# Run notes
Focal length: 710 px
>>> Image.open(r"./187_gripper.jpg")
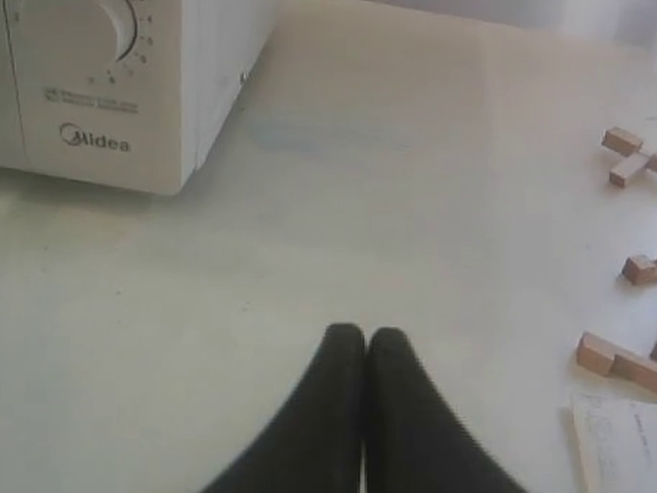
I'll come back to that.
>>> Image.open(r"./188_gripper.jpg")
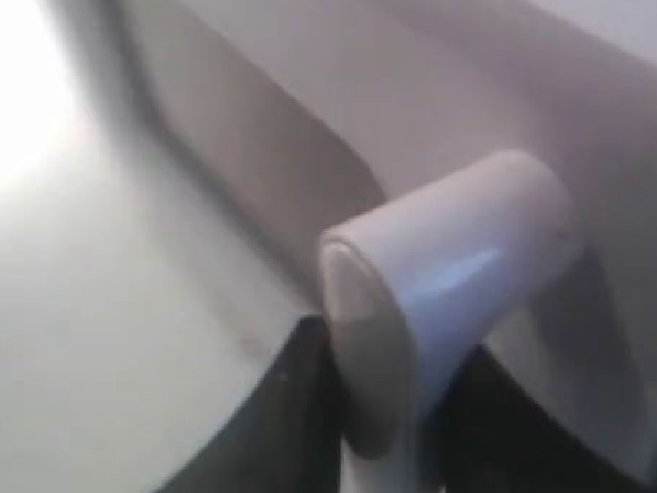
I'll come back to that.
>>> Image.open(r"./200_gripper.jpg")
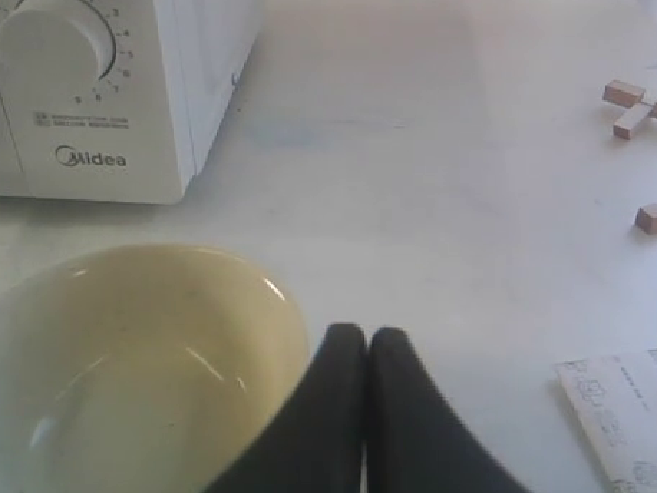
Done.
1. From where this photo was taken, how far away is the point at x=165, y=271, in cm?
29.7
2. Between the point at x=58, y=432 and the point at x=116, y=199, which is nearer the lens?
point at x=58, y=432
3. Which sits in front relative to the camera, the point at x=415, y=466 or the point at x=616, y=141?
point at x=415, y=466
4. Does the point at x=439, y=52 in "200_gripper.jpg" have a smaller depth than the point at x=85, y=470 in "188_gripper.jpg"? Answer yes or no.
no
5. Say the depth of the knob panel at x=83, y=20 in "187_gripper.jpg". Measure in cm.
31.4
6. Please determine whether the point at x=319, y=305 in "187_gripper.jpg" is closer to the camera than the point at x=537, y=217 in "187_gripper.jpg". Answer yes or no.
yes
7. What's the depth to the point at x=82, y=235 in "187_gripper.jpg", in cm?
38.6
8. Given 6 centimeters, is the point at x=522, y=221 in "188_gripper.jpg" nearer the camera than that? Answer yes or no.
no
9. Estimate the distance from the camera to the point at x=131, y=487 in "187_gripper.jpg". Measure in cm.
27.5
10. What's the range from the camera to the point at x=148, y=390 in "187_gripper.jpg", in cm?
31.0
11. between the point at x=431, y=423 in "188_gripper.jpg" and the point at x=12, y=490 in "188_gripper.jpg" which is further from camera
point at x=12, y=490 in "188_gripper.jpg"
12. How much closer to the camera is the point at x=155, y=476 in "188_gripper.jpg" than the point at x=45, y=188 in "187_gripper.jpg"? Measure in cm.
10.7
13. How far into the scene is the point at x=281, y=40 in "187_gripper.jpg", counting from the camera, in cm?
61.2
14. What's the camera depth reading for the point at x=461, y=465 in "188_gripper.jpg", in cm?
7.8
